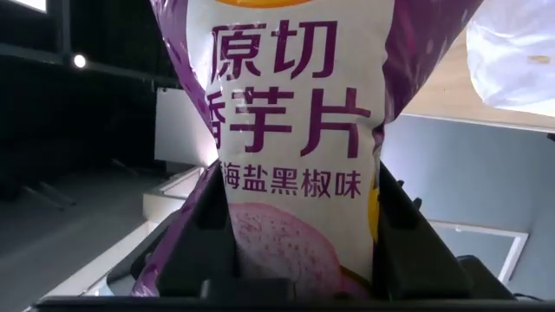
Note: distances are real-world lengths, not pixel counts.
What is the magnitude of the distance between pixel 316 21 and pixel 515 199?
6.348 feet

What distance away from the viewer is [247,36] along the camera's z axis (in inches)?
2.82

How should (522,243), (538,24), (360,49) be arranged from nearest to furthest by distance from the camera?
(360,49), (538,24), (522,243)

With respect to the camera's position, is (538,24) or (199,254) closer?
(199,254)

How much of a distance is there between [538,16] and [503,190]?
5.694ft

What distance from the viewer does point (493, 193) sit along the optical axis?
164.3 centimetres

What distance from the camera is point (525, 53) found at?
0.819 feet

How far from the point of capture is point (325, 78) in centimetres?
6.9

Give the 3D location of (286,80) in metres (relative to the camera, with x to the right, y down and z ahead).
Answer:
(0.003, -0.018, 0.070)

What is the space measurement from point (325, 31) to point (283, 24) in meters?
0.011

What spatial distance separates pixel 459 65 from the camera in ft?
1.756

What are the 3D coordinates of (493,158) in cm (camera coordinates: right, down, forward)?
(130.8, 2.1, 169.8)

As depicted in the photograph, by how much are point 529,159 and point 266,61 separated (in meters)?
1.935

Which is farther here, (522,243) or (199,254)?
(522,243)

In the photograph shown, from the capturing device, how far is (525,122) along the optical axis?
37.9cm

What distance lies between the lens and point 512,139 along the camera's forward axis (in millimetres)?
1602

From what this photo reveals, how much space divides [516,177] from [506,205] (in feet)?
0.543

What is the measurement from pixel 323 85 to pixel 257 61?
0.018 m

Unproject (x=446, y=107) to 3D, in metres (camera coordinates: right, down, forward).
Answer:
(0.344, -0.097, 0.573)

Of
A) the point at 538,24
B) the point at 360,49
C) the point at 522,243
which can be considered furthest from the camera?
the point at 522,243

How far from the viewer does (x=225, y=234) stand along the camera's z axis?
0.254ft

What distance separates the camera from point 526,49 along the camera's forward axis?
24.9 centimetres
